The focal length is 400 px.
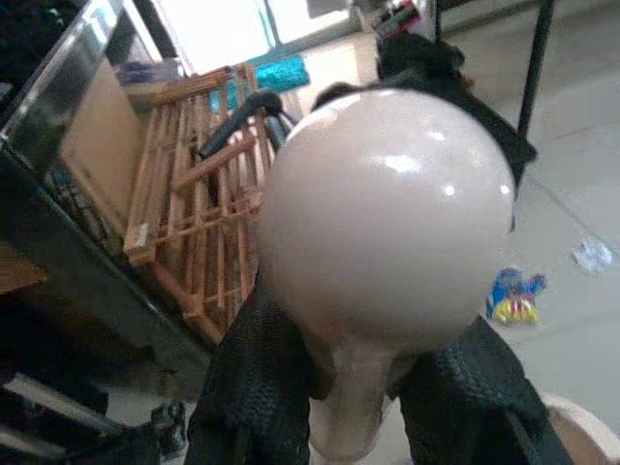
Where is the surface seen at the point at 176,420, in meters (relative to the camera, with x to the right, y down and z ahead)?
(-0.289, 0.403, 0.846)

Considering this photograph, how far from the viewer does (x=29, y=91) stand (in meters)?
0.53

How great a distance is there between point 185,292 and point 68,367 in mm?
396

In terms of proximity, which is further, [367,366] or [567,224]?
[567,224]

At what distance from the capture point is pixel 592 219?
3.098 ft

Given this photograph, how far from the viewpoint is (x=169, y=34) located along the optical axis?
151.0 centimetres

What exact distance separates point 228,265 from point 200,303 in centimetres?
9.9

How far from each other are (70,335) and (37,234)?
0.47 metres

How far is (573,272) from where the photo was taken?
0.88m

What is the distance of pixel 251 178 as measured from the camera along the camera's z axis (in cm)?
65.9

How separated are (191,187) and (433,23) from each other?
117.2cm

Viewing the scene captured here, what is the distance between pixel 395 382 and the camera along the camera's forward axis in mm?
71

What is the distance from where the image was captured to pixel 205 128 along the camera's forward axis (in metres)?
0.82

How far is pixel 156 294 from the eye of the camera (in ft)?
2.24

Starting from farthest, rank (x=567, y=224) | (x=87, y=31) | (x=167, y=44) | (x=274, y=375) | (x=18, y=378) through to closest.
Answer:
(x=167, y=44), (x=567, y=224), (x=87, y=31), (x=18, y=378), (x=274, y=375)

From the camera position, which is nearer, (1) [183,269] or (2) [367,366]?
(2) [367,366]

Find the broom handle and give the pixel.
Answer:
[383,223]

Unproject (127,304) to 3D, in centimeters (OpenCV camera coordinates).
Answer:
(-29.7, 11.5, 63.7)
